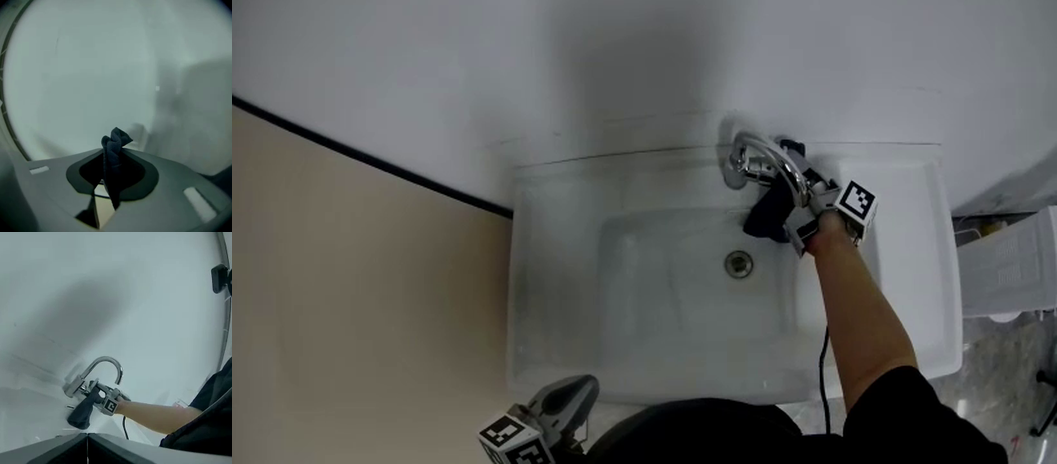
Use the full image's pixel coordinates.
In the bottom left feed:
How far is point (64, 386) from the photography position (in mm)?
517

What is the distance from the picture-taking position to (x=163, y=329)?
2.590 feet

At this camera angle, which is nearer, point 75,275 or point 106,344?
point 75,275

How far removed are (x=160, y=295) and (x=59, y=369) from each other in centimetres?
65.3

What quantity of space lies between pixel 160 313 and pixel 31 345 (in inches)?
27.06

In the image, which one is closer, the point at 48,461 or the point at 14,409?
the point at 48,461

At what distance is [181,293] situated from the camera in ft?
2.543

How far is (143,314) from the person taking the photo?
65.4 centimetres

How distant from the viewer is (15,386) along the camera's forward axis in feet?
1.080

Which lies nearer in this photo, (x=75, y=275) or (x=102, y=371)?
(x=75, y=275)

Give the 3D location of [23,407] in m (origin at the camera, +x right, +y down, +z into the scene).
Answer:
(-0.329, 0.207, 0.315)

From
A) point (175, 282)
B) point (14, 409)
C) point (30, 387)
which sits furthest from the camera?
point (175, 282)

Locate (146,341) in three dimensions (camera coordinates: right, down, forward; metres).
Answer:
(0.183, -0.042, 0.741)

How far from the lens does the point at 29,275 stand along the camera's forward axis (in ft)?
1.054

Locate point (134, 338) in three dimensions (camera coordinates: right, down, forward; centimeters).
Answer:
(10.2, -5.5, 67.8)

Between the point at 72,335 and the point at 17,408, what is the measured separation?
35.9 cm

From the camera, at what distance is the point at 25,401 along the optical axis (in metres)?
0.329

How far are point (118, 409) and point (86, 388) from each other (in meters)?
0.185

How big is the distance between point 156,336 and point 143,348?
0.115m

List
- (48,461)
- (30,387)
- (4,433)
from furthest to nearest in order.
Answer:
(30,387)
(4,433)
(48,461)

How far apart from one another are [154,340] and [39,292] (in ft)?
2.182

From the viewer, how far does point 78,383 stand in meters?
0.516

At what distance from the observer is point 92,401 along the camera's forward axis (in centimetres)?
50.8
